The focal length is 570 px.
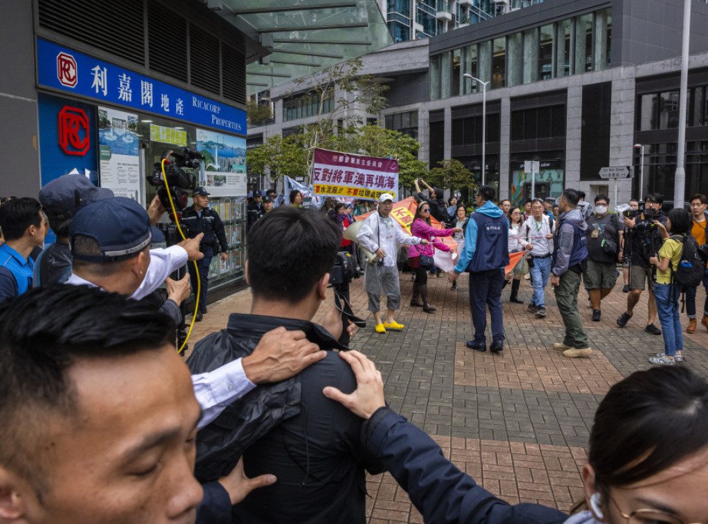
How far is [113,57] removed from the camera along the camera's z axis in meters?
7.32

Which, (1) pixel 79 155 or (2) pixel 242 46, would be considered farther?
(2) pixel 242 46

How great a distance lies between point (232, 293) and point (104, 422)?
34.7 ft

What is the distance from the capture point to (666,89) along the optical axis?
33.1 m

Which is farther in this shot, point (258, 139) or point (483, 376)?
point (258, 139)

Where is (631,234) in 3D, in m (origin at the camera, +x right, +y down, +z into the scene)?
(4.17, -0.41, 8.59)

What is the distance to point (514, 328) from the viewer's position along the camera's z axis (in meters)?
8.70

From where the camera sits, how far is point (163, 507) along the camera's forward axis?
35.2 inches

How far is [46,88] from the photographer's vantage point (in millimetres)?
6168

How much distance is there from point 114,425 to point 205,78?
10.2 meters

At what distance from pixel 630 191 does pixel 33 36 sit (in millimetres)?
34227

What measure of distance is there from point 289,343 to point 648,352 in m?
6.93

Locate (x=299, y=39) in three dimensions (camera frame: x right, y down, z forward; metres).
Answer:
(-0.99, -4.04, 10.41)

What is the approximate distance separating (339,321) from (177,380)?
1307 millimetres

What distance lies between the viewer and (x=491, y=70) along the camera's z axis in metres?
42.6

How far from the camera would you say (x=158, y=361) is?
0.95m

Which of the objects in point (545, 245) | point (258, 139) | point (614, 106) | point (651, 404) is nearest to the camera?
point (651, 404)

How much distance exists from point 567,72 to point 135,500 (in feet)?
139

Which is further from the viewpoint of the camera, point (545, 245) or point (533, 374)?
point (545, 245)

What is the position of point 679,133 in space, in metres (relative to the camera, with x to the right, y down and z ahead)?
(9.84, -3.89, 17.27)

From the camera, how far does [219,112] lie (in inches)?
424

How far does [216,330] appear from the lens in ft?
25.6

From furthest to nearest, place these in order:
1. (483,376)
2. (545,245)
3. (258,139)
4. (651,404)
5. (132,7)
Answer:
(258,139), (545,245), (132,7), (483,376), (651,404)
